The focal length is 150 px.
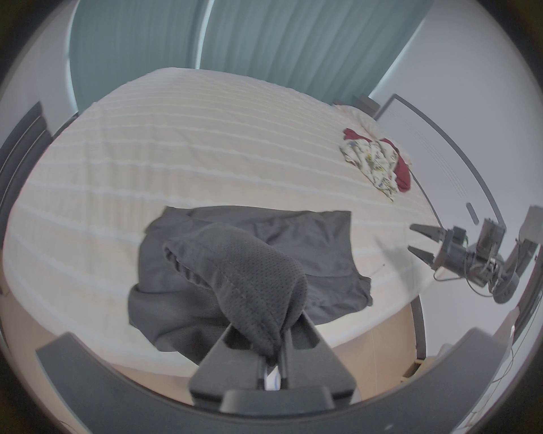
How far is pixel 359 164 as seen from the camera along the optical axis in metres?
0.488

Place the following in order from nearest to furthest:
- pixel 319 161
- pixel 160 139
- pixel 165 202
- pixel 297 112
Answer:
pixel 165 202, pixel 160 139, pixel 319 161, pixel 297 112

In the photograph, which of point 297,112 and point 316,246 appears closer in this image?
point 316,246

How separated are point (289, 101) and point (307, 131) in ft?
1.226

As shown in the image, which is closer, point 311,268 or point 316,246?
point 311,268

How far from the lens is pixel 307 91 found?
118.9 centimetres

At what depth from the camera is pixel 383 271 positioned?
28.8 centimetres

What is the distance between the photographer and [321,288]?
20.1cm

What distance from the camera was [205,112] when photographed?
15.27 inches

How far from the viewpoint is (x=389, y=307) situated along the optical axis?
0.244 m

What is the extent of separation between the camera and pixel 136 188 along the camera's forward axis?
0.669ft

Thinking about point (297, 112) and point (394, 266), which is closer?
point (394, 266)

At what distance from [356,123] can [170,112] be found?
1.224 m

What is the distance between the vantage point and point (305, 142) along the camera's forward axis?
1.514ft

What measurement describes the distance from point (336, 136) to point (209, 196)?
25.45 inches

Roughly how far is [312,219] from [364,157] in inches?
16.69

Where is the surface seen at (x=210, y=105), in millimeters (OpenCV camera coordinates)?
(-209, -392, 419)

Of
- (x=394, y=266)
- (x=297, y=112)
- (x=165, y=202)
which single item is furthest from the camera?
(x=297, y=112)

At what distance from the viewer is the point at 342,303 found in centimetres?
20.5

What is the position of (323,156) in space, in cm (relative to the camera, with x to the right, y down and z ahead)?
(17.5, -20.0, 44.9)

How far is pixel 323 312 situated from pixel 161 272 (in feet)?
0.745

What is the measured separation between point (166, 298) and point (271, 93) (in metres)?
0.983

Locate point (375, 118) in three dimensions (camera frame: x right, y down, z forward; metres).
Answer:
(1.081, -1.006, 1.116)
